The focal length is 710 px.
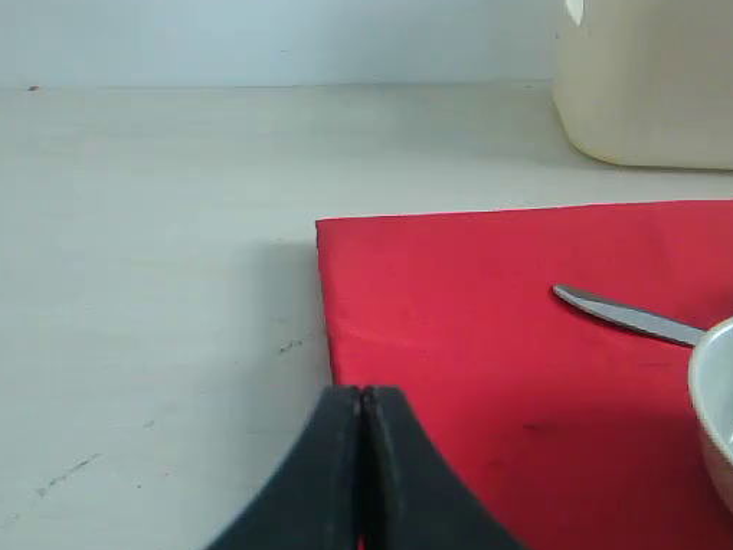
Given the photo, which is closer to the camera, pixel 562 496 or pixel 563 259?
pixel 562 496

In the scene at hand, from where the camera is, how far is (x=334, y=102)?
61.2cm

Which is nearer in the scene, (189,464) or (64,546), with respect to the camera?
(64,546)

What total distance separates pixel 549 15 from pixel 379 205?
0.265m

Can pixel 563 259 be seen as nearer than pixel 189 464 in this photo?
No

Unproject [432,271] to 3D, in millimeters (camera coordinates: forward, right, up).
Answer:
(401, 38, 2)

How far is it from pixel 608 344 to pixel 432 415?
101 mm

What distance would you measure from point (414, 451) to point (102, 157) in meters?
0.496

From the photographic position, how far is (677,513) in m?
0.286

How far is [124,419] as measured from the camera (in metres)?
0.333

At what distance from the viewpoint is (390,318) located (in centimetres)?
37.2

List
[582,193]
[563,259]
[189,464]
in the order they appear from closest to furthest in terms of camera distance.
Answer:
[189,464] → [563,259] → [582,193]

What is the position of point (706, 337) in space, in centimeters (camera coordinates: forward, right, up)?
(29.3, 13.8, -2.5)

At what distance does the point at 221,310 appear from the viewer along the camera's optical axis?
1.293ft

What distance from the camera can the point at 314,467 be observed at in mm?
89

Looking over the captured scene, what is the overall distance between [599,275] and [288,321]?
0.570 feet

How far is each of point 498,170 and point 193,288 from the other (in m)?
0.240

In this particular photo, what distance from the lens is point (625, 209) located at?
0.440 metres

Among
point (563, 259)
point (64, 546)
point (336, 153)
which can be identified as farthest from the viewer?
point (336, 153)

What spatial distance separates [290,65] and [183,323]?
0.325 m

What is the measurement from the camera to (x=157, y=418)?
0.333 metres

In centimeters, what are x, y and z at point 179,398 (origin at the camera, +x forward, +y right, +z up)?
(34.3, -9.0, -5.9)

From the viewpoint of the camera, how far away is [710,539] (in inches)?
10.95
